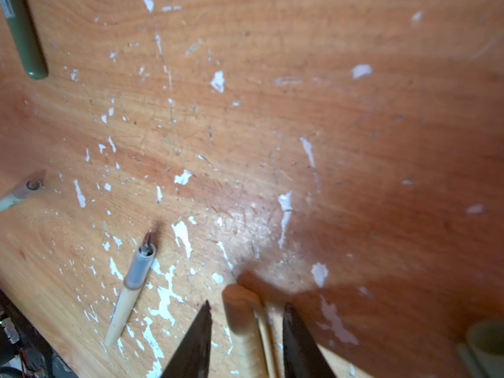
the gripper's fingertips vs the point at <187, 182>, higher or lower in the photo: lower
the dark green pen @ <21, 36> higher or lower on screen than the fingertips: higher
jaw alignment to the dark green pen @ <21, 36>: 132 mm left, 106 mm up
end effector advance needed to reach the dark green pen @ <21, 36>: 96 mm
